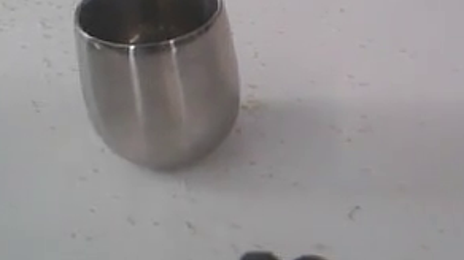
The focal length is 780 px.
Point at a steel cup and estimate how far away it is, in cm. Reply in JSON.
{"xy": [156, 72], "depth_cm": 35.2}
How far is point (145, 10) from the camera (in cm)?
39.9
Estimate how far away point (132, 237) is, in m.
0.36
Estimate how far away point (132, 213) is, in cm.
37.0
